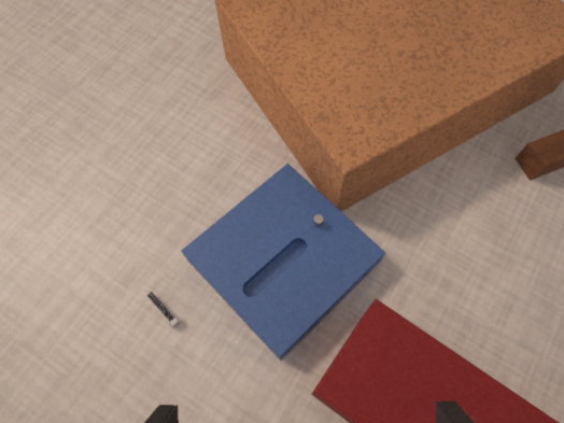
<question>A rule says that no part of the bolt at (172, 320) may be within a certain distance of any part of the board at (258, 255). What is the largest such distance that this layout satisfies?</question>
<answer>25 millimetres</answer>
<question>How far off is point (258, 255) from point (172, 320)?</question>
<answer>61 millimetres</answer>
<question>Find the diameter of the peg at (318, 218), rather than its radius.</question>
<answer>6 millimetres</answer>
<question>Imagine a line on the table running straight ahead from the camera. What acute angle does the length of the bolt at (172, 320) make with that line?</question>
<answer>41°</answer>
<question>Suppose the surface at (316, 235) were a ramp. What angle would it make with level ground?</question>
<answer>0°</answer>
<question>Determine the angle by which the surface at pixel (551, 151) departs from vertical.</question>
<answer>90°</answer>
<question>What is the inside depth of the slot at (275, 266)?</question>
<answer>6 millimetres</answer>
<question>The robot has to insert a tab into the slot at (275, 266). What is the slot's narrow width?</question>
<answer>10 millimetres</answer>
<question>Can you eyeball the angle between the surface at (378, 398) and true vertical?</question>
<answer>90°</answer>
